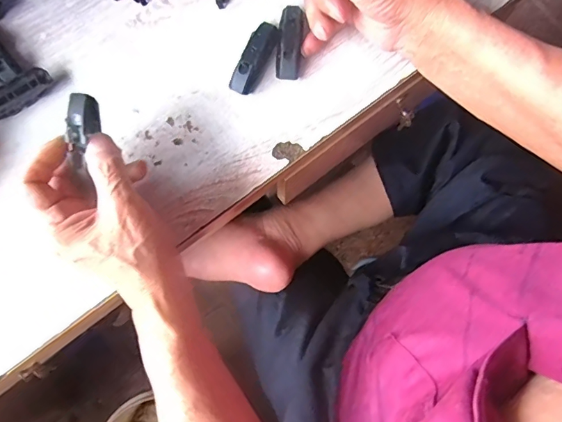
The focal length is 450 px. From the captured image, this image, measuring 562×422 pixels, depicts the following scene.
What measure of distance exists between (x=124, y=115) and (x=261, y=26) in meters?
0.147

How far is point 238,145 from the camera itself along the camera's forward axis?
15.59 inches

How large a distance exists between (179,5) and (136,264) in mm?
260

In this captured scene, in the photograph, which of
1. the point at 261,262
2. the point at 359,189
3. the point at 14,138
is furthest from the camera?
the point at 359,189

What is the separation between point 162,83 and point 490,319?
1.084 feet

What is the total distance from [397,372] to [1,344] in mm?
438

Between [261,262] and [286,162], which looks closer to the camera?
[286,162]

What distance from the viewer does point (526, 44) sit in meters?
0.322

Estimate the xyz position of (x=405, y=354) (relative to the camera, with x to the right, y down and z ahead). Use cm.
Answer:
(9.8, 11.3, 35.2)

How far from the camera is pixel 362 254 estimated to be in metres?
1.167

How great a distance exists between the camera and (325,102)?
1.332 feet

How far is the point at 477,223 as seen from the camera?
0.543m

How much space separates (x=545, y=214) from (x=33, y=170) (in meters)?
0.531

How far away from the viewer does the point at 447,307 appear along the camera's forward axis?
346mm

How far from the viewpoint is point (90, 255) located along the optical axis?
30.1 cm

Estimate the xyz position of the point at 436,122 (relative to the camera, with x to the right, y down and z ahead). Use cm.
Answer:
(19.5, -11.1, 56.0)

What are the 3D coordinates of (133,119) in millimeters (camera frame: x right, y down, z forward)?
(-132, -82, 399)

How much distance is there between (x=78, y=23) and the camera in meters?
0.417

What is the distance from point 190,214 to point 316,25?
19.4cm

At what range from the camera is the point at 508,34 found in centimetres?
32.5

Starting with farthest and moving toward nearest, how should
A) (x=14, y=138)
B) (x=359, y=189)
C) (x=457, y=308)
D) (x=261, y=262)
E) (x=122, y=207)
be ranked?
(x=359, y=189)
(x=261, y=262)
(x=14, y=138)
(x=457, y=308)
(x=122, y=207)

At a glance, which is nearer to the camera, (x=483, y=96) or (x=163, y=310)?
(x=163, y=310)

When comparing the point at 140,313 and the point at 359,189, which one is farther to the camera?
the point at 359,189
